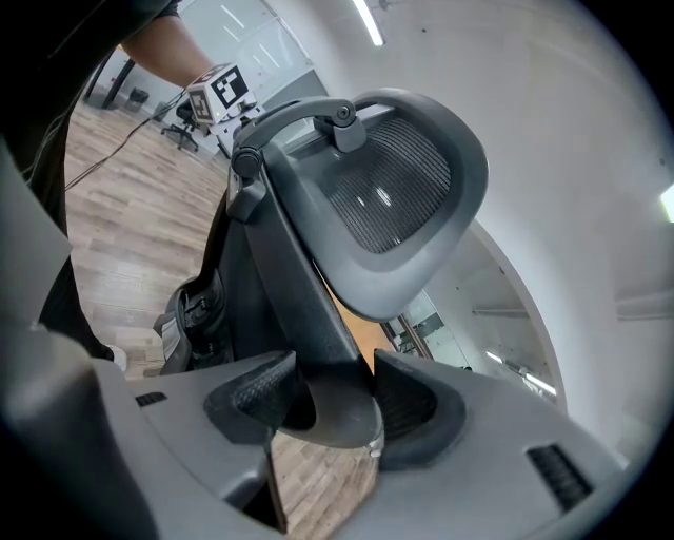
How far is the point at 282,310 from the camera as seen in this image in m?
0.10

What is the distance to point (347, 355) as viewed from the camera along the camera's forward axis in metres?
0.09

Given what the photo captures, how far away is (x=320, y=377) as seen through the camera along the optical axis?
0.09 m

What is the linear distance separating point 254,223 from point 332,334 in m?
0.10

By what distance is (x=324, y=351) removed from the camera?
92 millimetres

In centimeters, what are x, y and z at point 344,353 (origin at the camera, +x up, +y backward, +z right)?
(-5.0, -8.8, 0.5)

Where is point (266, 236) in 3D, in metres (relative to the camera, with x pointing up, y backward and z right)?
(0.024, -0.107, -0.050)

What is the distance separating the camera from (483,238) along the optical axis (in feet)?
4.71

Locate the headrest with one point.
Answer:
(394,189)

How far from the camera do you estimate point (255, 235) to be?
4.31 inches

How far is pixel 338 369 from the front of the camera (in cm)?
8.7

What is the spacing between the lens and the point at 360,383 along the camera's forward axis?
0.266 feet

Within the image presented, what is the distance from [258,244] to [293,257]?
32 mm

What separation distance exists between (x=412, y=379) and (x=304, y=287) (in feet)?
0.24

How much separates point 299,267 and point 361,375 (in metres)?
0.08
